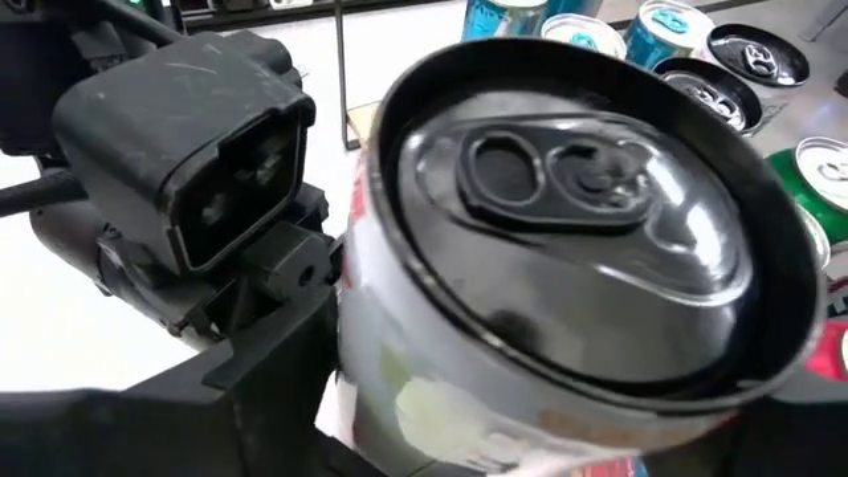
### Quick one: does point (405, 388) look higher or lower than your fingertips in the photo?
lower

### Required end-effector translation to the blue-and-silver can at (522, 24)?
0.055 m to the right; 0.089 m up; 0.218 m forward

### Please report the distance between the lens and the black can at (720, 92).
0.211 m

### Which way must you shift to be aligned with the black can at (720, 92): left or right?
right

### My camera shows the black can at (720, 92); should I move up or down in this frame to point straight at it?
up

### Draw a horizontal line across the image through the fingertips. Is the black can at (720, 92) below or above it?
above

